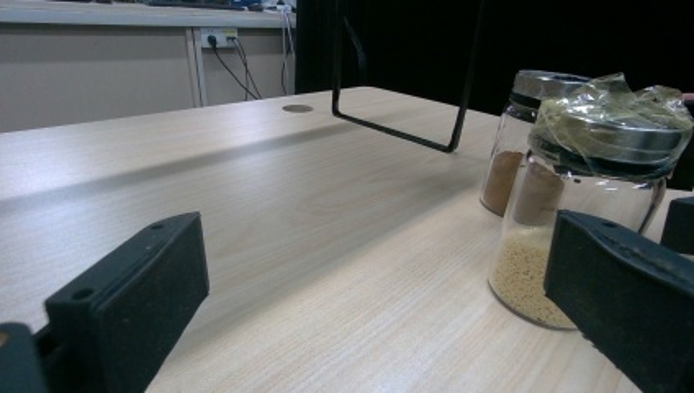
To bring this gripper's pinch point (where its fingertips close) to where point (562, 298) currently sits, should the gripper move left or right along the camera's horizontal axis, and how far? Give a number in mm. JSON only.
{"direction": "right", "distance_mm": 39}

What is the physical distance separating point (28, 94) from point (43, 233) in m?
1.411

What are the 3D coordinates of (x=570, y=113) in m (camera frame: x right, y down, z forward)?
(0.094, -0.035, 0.148)

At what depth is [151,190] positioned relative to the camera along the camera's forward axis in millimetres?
292

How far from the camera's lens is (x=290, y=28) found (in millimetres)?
1770

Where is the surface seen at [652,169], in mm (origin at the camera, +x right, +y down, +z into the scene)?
(122, -11, 141)

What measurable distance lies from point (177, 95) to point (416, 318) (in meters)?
1.649

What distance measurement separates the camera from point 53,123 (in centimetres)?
130.8

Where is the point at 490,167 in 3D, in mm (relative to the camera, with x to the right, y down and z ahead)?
(119, -24, 294)

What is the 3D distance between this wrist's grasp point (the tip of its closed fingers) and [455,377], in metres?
0.092

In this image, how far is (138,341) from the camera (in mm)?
60

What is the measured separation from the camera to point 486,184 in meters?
0.298

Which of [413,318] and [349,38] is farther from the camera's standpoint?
[349,38]

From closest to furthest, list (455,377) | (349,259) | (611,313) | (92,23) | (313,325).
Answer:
(611,313)
(455,377)
(313,325)
(349,259)
(92,23)

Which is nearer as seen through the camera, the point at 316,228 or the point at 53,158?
the point at 316,228

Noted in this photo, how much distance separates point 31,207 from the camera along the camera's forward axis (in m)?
0.260

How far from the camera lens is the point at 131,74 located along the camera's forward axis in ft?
4.617

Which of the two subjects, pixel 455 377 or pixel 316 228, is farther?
pixel 316 228

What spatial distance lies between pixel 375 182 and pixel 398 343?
18.2cm

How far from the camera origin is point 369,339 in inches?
6.71

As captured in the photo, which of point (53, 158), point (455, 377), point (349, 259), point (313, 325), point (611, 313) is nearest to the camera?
point (611, 313)

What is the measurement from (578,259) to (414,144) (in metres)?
0.370

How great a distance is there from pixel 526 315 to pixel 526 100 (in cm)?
15.0

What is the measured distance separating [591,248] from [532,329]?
0.135 meters

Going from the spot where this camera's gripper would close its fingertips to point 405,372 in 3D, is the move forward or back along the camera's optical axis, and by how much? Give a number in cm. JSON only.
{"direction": "forward", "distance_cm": 4.3}

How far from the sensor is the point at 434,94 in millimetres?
1210

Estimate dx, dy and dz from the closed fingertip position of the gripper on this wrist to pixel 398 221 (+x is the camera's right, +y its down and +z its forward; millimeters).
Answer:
(30, 12, 156)
